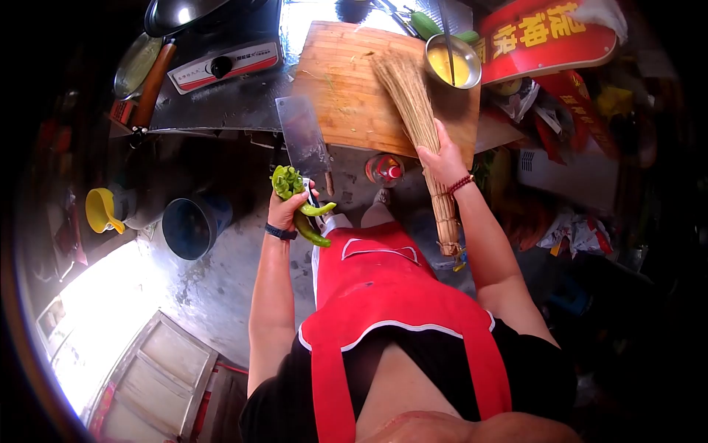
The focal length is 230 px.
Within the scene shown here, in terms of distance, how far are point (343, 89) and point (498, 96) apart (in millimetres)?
557

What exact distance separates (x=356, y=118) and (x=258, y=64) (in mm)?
265

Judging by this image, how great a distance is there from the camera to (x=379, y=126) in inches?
18.97

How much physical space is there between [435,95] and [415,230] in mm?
781

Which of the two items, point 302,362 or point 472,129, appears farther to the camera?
point 472,129

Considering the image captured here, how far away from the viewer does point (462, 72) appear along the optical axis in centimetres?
43.4

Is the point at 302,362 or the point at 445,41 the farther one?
the point at 445,41

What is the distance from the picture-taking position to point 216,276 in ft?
3.998

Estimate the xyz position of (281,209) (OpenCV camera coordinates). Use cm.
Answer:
(-16.5, -3.0, 41.4)

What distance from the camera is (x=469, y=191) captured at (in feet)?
1.198

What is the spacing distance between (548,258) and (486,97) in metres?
1.893

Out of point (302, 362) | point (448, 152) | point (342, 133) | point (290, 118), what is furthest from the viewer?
point (342, 133)

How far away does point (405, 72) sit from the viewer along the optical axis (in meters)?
0.403

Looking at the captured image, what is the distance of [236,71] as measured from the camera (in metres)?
0.349

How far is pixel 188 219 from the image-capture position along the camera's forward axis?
97.2 cm

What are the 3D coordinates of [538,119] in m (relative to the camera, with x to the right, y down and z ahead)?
(0.732, -0.447, 0.677)

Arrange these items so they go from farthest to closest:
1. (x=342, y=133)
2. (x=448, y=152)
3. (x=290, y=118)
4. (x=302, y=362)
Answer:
(x=342, y=133) > (x=290, y=118) > (x=448, y=152) > (x=302, y=362)

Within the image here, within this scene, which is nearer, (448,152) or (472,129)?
(448,152)

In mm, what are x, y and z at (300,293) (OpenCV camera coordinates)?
(-439, 457, 1406)

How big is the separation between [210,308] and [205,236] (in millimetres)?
653

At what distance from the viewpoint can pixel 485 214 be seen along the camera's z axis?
1.164 feet

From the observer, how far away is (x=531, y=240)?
1.435 m

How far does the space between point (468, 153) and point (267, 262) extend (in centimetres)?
54.2
